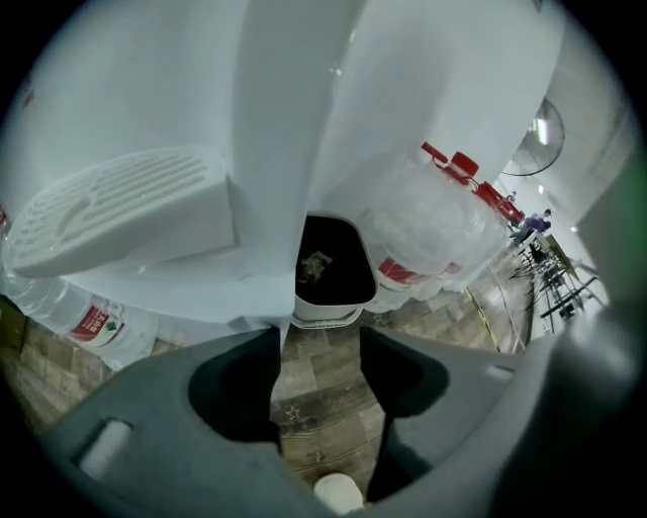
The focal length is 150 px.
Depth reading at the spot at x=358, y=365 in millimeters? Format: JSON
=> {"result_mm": 397}
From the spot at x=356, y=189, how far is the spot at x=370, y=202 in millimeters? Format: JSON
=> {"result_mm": 57}
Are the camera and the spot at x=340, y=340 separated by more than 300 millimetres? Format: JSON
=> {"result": true}
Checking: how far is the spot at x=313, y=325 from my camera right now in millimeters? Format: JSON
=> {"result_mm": 366}
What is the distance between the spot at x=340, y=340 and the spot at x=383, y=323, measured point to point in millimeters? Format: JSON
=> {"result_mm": 181}
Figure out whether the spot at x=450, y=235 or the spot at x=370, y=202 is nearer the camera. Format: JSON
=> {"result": "spot at x=450, y=235"}
